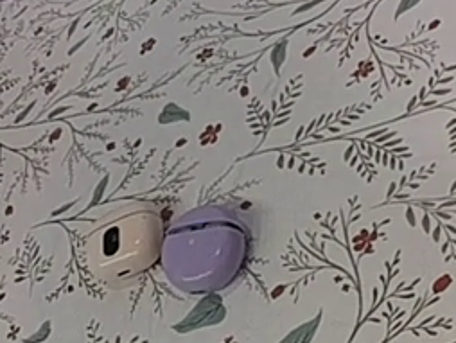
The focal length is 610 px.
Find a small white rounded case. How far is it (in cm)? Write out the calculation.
Position in the image: (124, 241)
Edge pixels: (94, 274), (156, 212)
Span in the image = √((156 − 94)² + (274 − 212)²) = 88 px
Real span ≈ 5.3 cm
Distance = focal length × real span ÷ span in the image = 610 × 5.3 ÷ 88 = 36.7 cm
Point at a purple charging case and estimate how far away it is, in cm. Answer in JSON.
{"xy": [203, 245], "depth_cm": 31.5}
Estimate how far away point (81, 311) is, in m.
0.361
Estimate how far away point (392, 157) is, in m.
0.315
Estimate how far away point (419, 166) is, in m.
0.304
